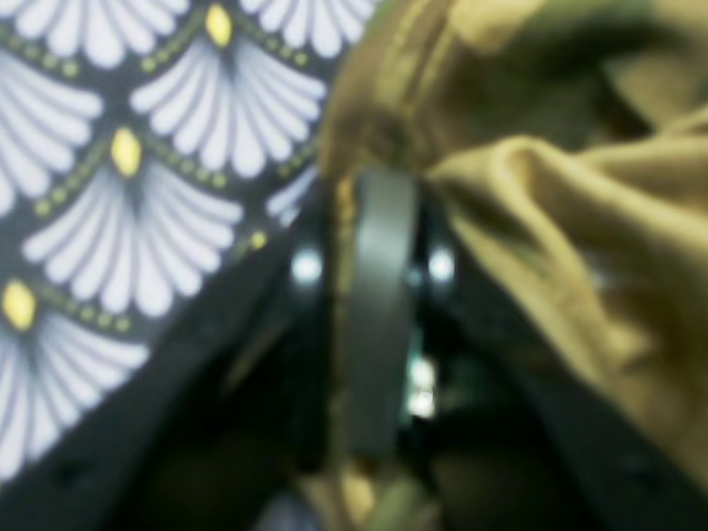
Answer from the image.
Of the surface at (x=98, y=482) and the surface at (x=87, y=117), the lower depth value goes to the surface at (x=98, y=482).
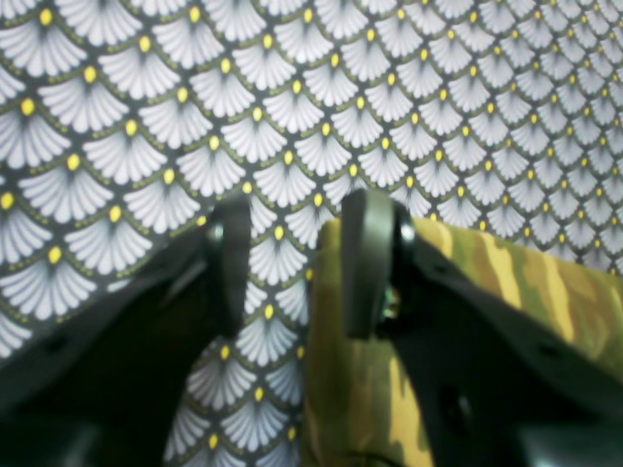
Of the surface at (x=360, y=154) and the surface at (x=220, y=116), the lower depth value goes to the surface at (x=220, y=116).
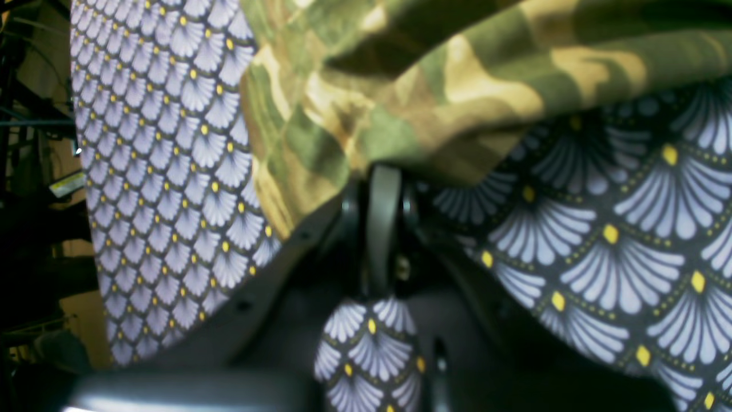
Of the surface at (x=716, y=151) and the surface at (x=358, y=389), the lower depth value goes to the surface at (x=716, y=151).
